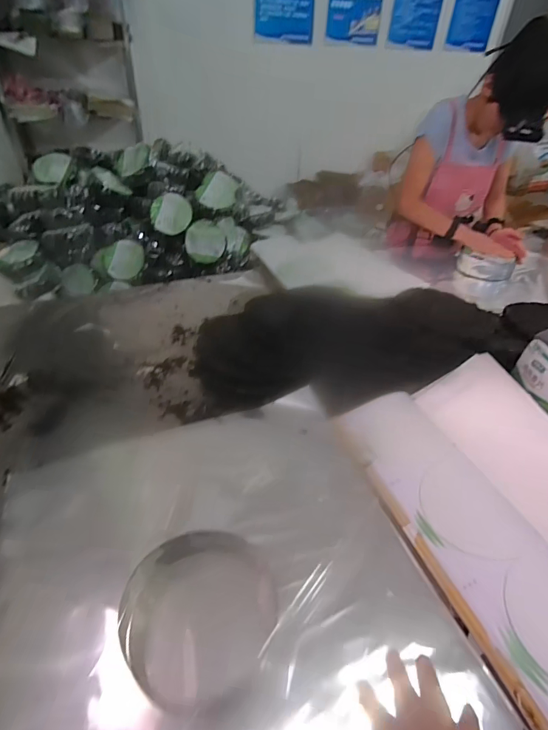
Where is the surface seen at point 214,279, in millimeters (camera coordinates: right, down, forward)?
(-185, -263, 1190)

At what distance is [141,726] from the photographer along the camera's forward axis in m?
0.423

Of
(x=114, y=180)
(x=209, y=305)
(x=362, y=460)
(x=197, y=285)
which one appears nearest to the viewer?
(x=362, y=460)

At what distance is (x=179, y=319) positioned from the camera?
1.009 metres

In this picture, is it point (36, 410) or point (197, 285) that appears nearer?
point (36, 410)

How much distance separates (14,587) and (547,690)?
0.618 metres

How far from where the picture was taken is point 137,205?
1.579 metres

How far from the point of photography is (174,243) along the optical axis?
4.990 ft

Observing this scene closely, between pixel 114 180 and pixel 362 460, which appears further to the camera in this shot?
pixel 114 180

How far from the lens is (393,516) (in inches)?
22.29

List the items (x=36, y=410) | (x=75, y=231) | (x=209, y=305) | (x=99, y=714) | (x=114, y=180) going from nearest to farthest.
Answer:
(x=99, y=714) < (x=36, y=410) < (x=209, y=305) < (x=75, y=231) < (x=114, y=180)

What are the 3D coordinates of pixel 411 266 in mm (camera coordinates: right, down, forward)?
(496, -353, 1390)

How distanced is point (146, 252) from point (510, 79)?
1.303 metres

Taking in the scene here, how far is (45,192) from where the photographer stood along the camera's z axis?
1.350 metres

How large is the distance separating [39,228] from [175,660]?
150.3 centimetres

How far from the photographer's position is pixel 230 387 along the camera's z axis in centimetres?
77.1

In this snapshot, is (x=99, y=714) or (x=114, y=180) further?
(x=114, y=180)

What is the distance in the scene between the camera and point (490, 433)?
684mm

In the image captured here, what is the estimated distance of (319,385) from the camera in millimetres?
786

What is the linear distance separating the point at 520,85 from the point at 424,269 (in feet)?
1.832

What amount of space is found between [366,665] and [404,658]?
0.046m

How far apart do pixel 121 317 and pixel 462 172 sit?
3.773ft

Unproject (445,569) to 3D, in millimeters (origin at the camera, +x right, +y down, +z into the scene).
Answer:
(226, 269, 507)
